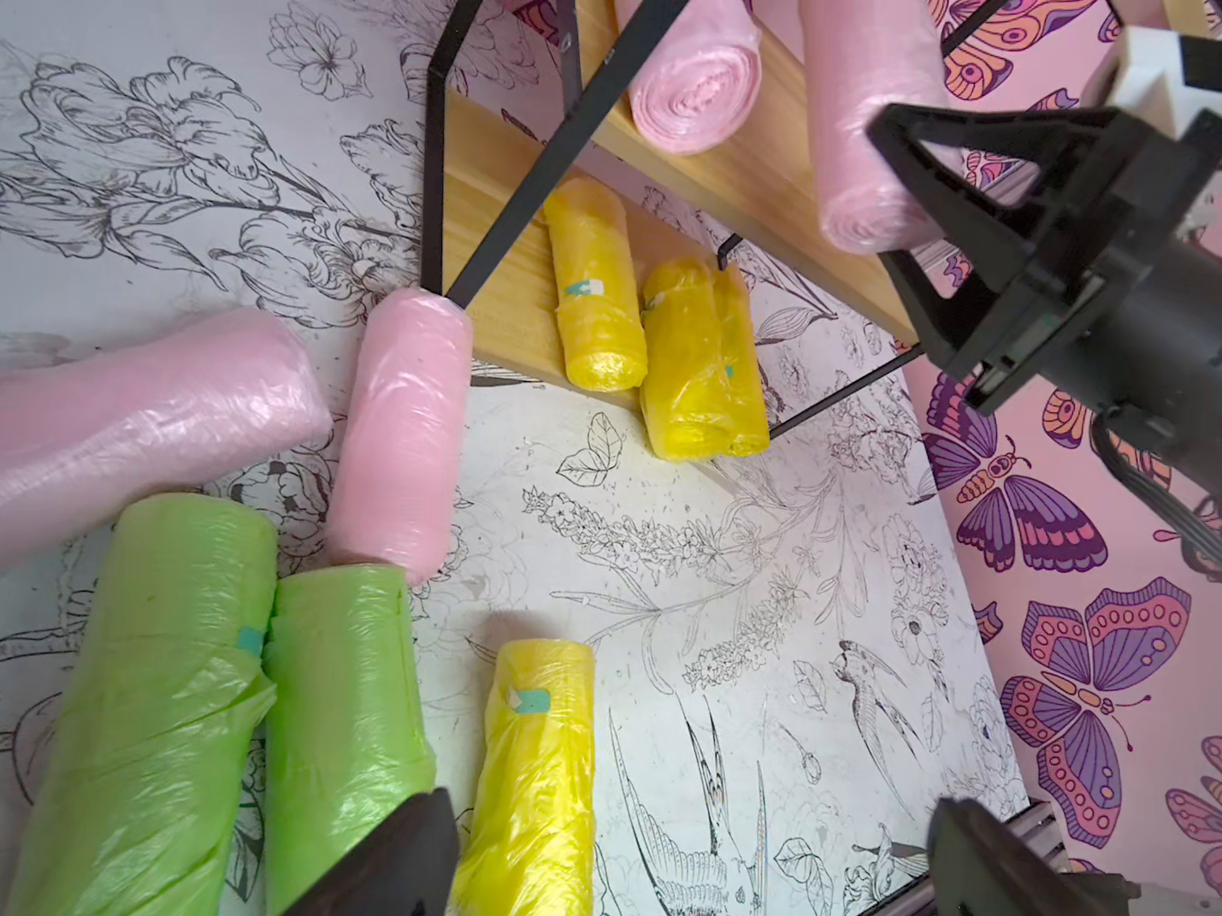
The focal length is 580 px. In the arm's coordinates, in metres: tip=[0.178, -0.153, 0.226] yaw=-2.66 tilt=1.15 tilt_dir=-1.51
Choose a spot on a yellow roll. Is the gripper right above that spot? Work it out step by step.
Yellow roll: pixel (522, 892)
Where the gripper would land: (337, 841)
Offset right in the picture ~ 0.065 m
Offset up in the picture ~ -0.017 m
Picture right, in the arm's axes = (cos(yaw), sin(yaw)) = (cos(-2.66), sin(-2.66)) = (-0.886, -0.463)
Picture up, in the arm's axes = (-sin(yaw), cos(yaw)) = (0.463, -0.886)
Move = offset right * picture right + offset up * picture up = 0.065 * (-0.886, -0.463) + (-0.017) * (0.463, -0.886) = (-0.065, -0.015) m
Goal = tip + move = (0.178, -0.153) + (-0.065, -0.015) = (0.113, -0.168) m
Length of the move = sqrt((-0.065)**2 + (-0.015)**2) = 0.067 m
Lined up (within 0.02 m)? 0.067 >= 0.02, so no
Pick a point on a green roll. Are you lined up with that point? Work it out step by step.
Green roll: pixel (122, 860)
Where the gripper would land: (337, 841)
Offset right in the picture ~ -0.066 m
Offset up in the picture ~ -0.005 m
Picture right, in the arm's axes = (cos(yaw), sin(yaw)) = (cos(-2.66), sin(-2.66)) = (-0.886, -0.463)
Picture up, in the arm's axes = (-sin(yaw), cos(yaw)) = (0.463, -0.886)
Move = offset right * picture right + offset up * picture up = -0.066 * (-0.886, -0.463) + (-0.005) * (0.463, -0.886) = (0.056, 0.035) m
Goal = tip + move = (0.178, -0.153) + (0.056, 0.035) = (0.234, -0.118) m
Length of the move = sqrt(0.056**2 + 0.035**2) = 0.066 m
Lined up (within 0.02 m)? 0.066 >= 0.02, so no
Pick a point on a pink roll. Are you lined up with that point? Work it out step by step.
Pink roll: pixel (32, 454)
Where the gripper would land: (337, 841)
Offset right in the picture ~ -0.127 m
Offset up in the picture ~ 0.100 m
Picture right, in the arm's axes = (cos(yaw), sin(yaw)) = (cos(-2.66), sin(-2.66)) = (-0.886, -0.463)
Picture up, in the arm's axes = (-sin(yaw), cos(yaw)) = (0.463, -0.886)
Move = offset right * picture right + offset up * picture up = -0.127 * (-0.886, -0.463) + 0.100 * (0.463, -0.886) = (0.159, -0.030) m
Goal = tip + move = (0.178, -0.153) + (0.159, -0.030) = (0.337, -0.183) m
Length of the move = sqrt(0.159**2 + (-0.030)**2) = 0.162 m
Lined up (within 0.02 m)? 0.162 >= 0.02, so no
